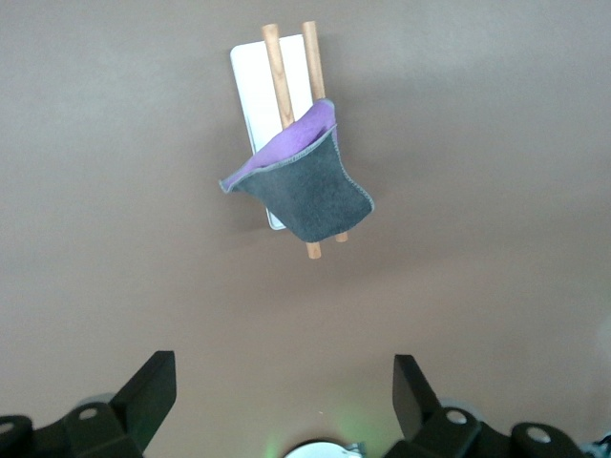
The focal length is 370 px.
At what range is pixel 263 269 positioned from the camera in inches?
21.80

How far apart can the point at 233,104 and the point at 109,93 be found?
0.475 feet

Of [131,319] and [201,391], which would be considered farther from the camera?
[201,391]

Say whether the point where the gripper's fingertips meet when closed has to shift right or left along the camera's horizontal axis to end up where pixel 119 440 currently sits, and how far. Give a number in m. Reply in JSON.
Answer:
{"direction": "left", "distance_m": 0.034}

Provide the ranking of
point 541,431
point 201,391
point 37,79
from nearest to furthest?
point 541,431, point 37,79, point 201,391

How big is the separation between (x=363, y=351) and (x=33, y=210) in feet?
1.747

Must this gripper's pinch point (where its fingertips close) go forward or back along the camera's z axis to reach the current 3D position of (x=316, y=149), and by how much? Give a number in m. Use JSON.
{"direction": "forward", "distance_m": 0.209}

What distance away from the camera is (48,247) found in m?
0.481

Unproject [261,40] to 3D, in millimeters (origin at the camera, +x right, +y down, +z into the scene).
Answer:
(-58, -235, 448)

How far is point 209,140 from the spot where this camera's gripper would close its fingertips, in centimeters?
38.0

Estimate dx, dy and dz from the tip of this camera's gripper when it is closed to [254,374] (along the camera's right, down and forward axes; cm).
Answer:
(-8.0, 17.4, 45.1)

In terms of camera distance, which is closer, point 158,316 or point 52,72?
point 52,72

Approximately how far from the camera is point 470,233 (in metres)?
0.605

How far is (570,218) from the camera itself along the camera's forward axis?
63.6 cm

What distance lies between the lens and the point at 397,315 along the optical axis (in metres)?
0.633

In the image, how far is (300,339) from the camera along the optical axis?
1.999ft

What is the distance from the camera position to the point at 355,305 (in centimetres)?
60.9

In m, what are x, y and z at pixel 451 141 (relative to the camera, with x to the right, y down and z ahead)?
(0.210, -0.135, 0.543)

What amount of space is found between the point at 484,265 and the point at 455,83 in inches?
12.06

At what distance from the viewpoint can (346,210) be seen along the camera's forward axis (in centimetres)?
42.0

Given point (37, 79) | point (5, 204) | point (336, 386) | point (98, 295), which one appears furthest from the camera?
point (336, 386)

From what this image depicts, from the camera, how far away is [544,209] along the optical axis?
618 millimetres

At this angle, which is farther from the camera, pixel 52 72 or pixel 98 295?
pixel 98 295

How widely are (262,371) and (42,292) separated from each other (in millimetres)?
343

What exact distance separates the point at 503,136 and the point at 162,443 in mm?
746

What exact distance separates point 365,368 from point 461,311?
200 millimetres

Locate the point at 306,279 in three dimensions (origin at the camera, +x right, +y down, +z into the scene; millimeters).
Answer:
(-3, 71, 574)
